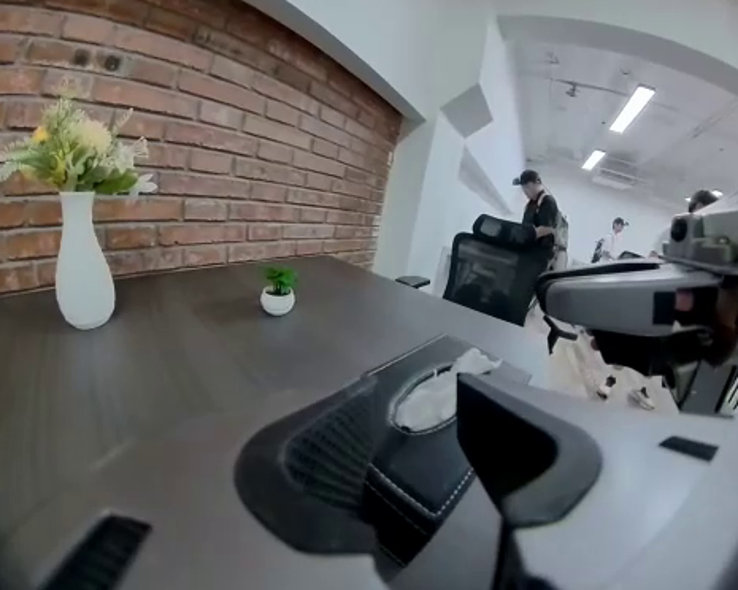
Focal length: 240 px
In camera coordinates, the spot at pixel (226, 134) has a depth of 0.497m.
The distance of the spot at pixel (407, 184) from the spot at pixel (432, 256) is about 0.456m.
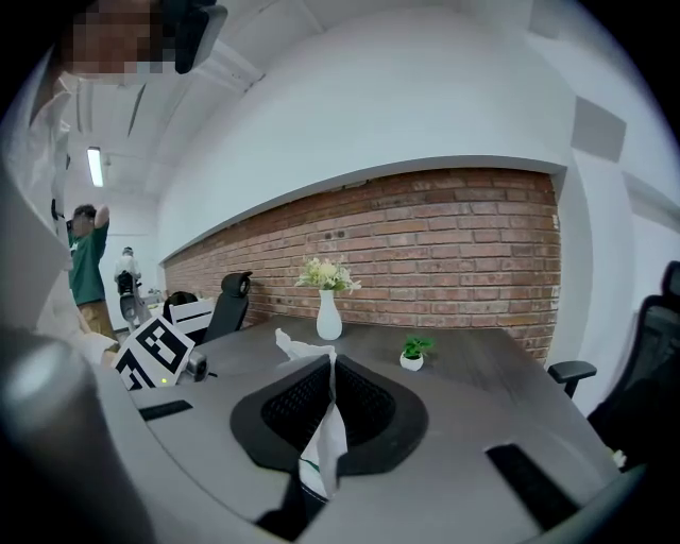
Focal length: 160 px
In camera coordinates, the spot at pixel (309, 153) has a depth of 0.642m.
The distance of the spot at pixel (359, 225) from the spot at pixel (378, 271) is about 0.230m.
